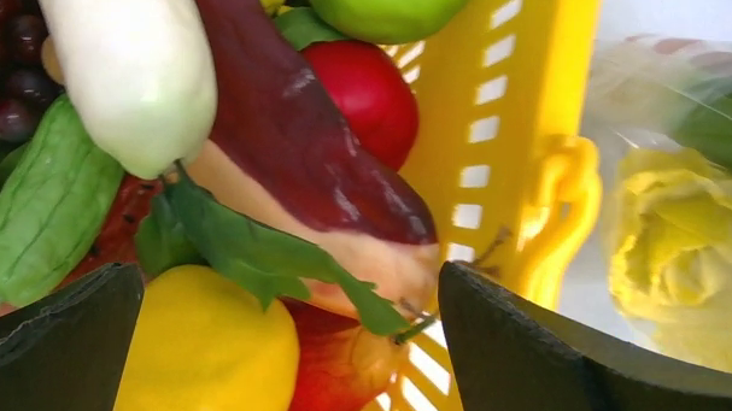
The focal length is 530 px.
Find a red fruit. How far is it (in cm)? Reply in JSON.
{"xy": [370, 97], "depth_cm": 24.0}
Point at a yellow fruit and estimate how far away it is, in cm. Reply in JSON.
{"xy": [214, 368], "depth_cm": 18.1}
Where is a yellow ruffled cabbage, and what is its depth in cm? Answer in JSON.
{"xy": [678, 229], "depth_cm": 26.9}
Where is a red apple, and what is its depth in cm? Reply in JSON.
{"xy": [340, 368], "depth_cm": 22.0}
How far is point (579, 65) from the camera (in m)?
0.17
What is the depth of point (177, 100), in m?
0.18
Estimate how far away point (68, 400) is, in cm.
10.4
